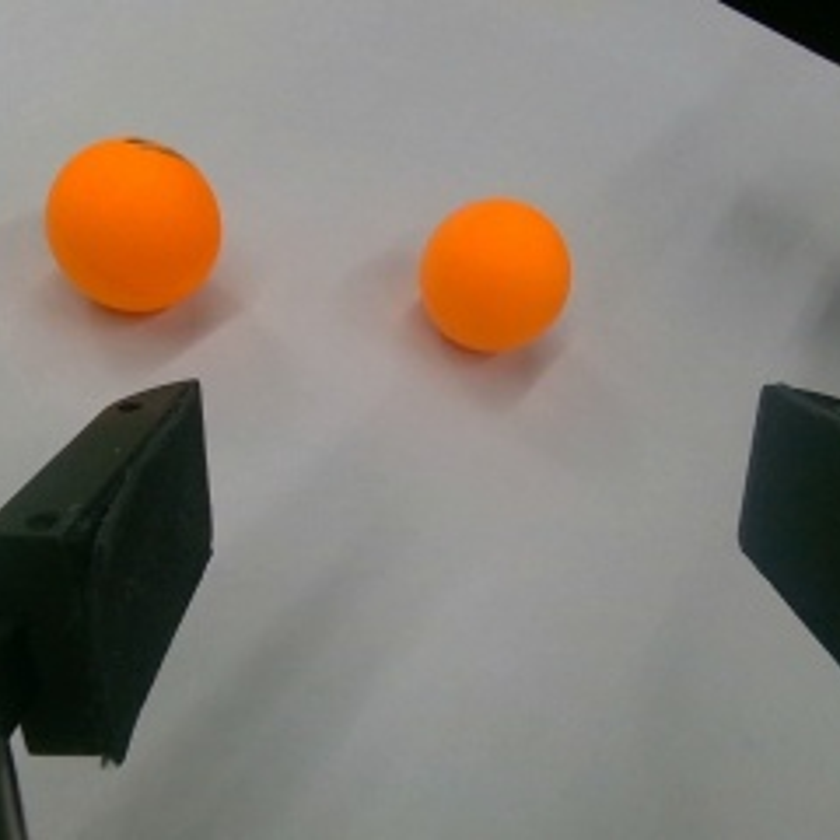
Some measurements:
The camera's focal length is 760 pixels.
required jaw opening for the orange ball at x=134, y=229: 38 millimetres.
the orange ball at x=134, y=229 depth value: 168 millimetres.
